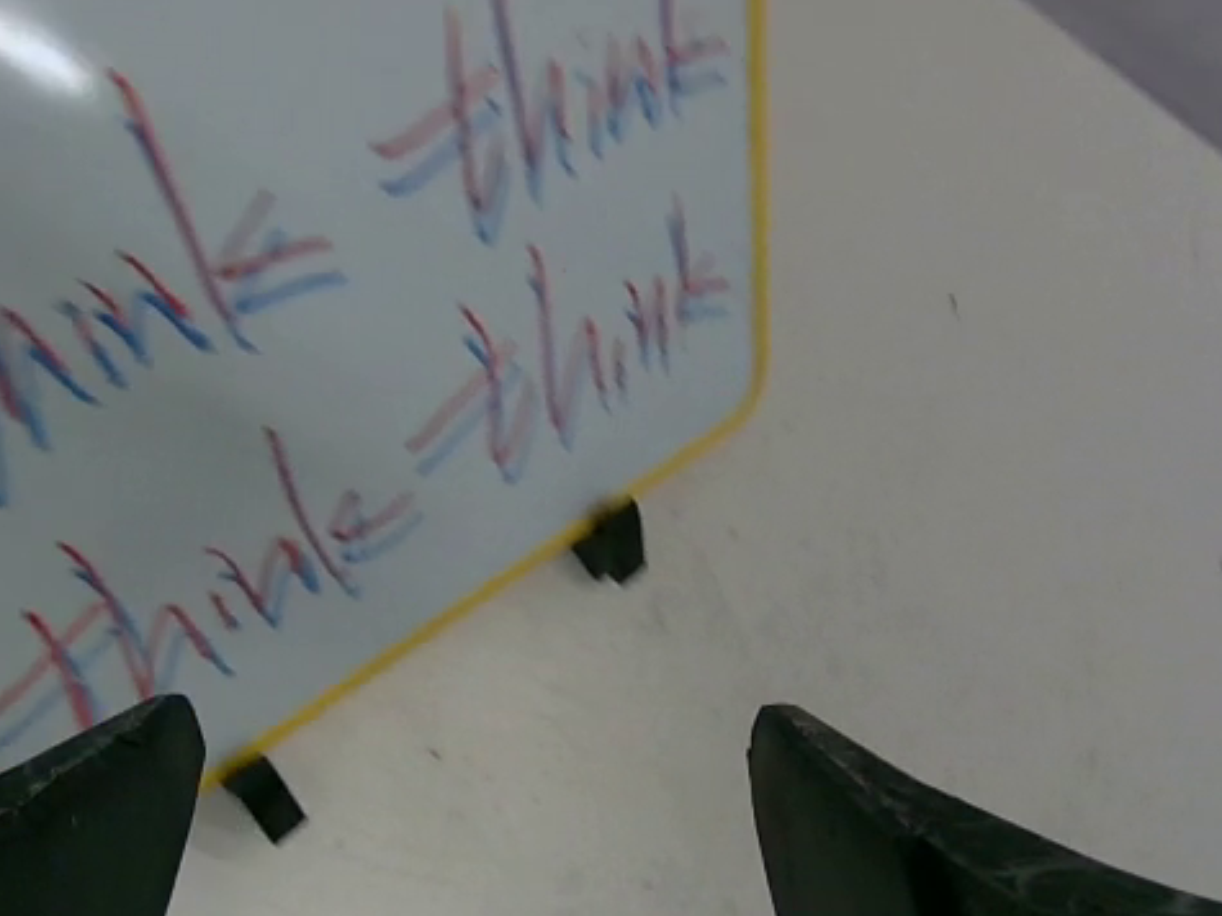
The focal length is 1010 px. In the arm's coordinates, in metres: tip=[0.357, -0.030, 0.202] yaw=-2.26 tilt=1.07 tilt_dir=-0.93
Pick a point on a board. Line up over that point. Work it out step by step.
Board: at (168, 343)
Where the gripper would land: (268, 738)
Error right in the picture ≈ -0.039 m
Error up in the picture ≈ 0.087 m
Picture right, in the arm's axes = (cos(yaw), sin(yaw)) = (cos(-2.26), sin(-2.26)) = (-0.636, -0.772)
Picture up, in the arm's axes = (-sin(yaw), cos(yaw)) = (0.772, -0.636)
Move = error right · picture right + error up · picture up = -0.039 · (-0.636, -0.772) + 0.087 · (0.772, -0.636) = (0.092, -0.025) m
Goal = tip + move = (0.357, -0.030) + (0.092, -0.025) = (0.449, -0.055) m
Length of the move = √(0.092² + (-0.025)²) = 0.095 m
Lined up before moving (within 0.02 m)? 0.095 ≥ 0.02, so no
